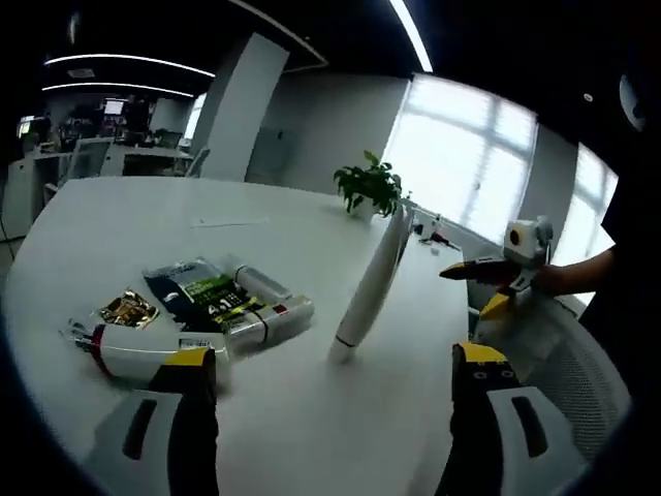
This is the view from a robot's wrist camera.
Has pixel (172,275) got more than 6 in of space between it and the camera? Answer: Yes
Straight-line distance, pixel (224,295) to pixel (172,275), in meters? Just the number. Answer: 0.084
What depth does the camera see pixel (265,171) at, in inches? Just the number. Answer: 135.4
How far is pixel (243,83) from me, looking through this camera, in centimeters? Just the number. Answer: 207.9
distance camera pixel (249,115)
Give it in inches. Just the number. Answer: 96.3
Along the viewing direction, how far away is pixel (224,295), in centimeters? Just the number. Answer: 25.9
